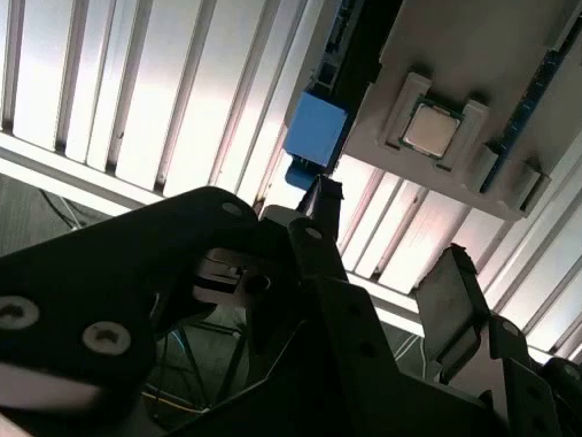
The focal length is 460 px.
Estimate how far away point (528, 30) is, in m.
0.311
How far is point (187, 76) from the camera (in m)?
0.337
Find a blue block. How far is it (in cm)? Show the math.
Location: (318, 121)
Opposite edges: (304, 158), (325, 102)
Span in pixels = sqrt((325 - 304)^2 + (158 - 102)^2) = 60 px
Actual span: about 2.5 cm
Distance from the camera = focal length * actual span / span in pixels = 460 * 2.5 / 60 = 19.2 cm
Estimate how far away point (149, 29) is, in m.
0.321
